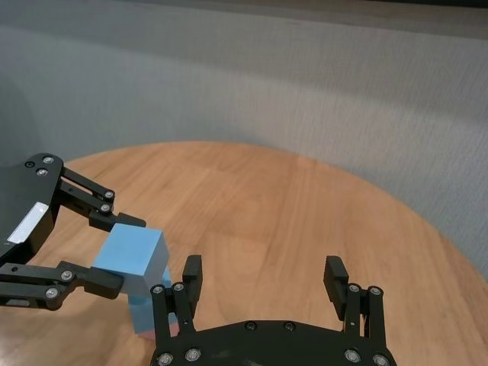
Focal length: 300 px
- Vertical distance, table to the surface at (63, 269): 110 millimeters
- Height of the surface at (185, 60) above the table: 124 millimeters
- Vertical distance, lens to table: 234 millimeters
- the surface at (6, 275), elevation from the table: 116 millimeters
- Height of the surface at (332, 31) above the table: 198 millimeters
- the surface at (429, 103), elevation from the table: 126 millimeters
